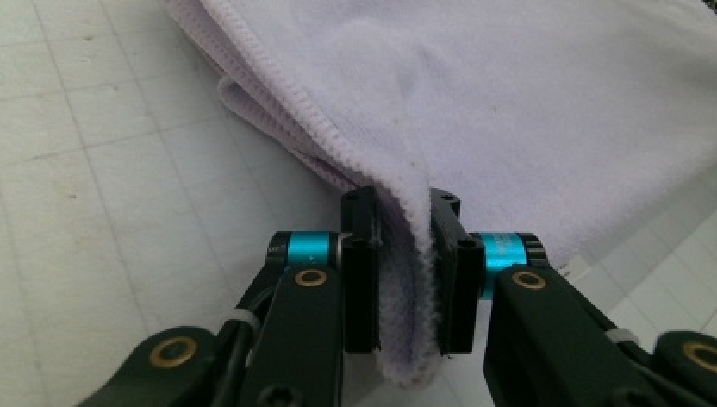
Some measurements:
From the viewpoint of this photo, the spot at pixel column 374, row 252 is 7.4 cm away.
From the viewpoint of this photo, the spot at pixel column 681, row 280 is 14.5 cm away.
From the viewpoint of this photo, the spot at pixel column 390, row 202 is 8.7 cm away.
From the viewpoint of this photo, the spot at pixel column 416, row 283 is 8.4 cm away.
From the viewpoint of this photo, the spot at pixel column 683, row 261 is 15.1 cm away.
